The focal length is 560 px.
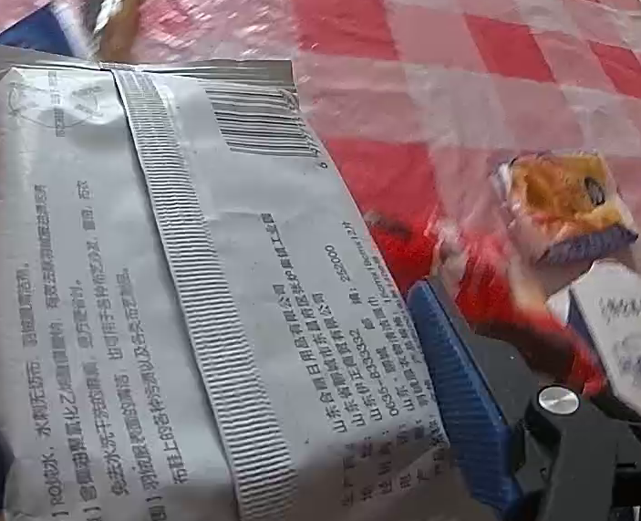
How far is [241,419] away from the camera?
0.292 feet

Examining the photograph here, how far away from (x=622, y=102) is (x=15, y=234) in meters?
0.367

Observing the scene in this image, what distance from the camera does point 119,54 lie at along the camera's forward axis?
223 millimetres

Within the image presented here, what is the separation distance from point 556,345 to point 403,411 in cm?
9.7

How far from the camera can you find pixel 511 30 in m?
0.332

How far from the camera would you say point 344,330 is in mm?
105

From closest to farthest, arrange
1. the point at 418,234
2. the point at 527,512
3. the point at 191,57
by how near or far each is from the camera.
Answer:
the point at 527,512
the point at 418,234
the point at 191,57

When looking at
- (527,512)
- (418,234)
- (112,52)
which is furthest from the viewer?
(112,52)

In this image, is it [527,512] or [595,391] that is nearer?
[527,512]

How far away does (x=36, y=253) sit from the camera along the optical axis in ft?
0.315

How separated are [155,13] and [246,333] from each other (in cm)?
21.9

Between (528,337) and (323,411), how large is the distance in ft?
0.336

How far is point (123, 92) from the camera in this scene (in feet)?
0.384

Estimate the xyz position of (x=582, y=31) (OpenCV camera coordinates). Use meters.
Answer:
(0.202, -0.159, 0.363)

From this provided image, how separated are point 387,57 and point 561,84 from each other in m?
0.124

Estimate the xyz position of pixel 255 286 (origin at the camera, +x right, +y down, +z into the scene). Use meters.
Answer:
(-0.012, 0.005, 0.103)

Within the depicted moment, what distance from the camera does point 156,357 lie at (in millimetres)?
91

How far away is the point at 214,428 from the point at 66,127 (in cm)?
7.2

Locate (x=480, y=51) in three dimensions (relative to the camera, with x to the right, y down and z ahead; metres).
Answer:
(0.099, -0.120, 0.310)

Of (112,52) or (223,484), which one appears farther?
(112,52)

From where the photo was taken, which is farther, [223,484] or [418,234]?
[418,234]

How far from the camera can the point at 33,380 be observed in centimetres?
8.2

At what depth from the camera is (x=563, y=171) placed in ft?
0.861
